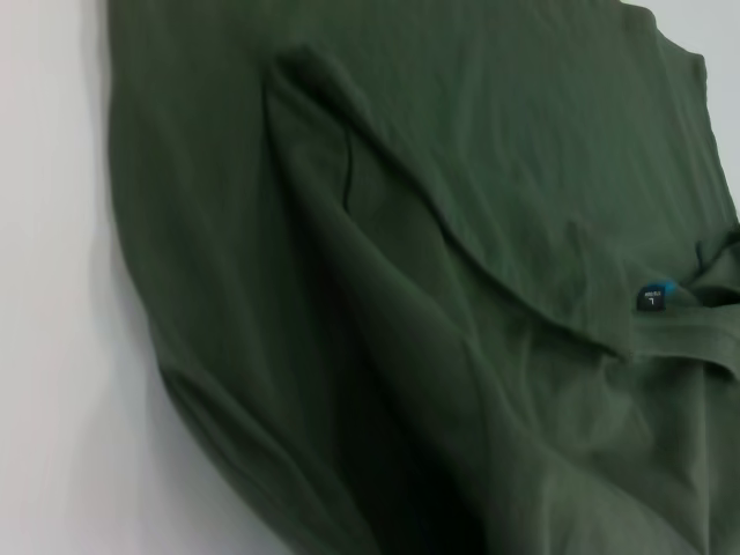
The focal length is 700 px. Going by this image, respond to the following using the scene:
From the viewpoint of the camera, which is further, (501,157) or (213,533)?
(501,157)

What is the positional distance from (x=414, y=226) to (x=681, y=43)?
433 mm

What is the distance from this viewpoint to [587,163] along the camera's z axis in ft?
1.304

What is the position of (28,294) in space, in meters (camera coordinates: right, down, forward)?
(-0.081, 0.003, 0.172)

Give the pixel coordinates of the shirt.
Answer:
[441, 302]

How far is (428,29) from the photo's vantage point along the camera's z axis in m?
0.327

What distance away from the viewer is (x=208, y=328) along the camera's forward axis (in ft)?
0.651

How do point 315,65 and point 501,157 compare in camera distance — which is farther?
point 501,157

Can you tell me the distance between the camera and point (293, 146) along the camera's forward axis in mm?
237

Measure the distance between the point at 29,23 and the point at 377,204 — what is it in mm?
125

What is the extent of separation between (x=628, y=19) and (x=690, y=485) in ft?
1.120

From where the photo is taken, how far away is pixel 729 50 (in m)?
0.677

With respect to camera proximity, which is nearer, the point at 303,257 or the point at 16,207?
the point at 16,207

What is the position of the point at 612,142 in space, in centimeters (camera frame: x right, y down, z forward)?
(15.1, -8.5, 42.9)

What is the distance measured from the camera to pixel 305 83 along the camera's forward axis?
0.255 m

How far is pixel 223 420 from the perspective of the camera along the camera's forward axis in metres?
0.193

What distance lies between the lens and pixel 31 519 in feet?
0.525

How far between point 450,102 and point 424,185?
0.048m
